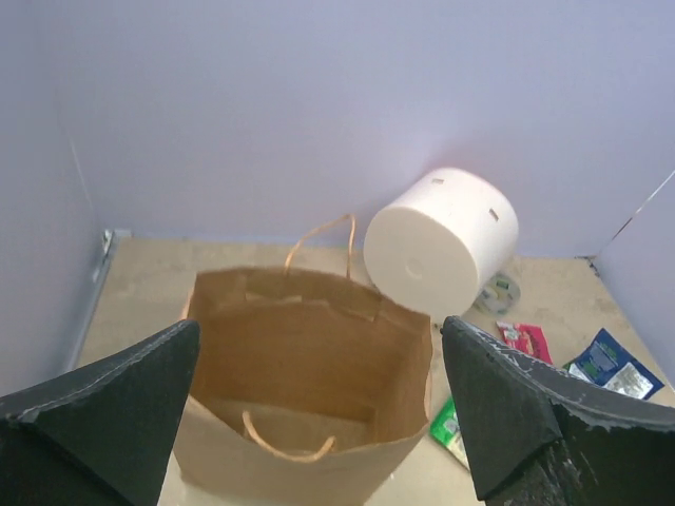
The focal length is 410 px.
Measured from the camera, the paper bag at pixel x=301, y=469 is 0.340 meters away.
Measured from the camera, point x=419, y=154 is 0.774 meters away.
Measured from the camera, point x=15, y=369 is 0.537 meters away.
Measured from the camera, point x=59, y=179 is 0.632 meters away.
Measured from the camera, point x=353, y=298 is 0.461 meters away.
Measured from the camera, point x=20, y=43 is 0.512 meters away.
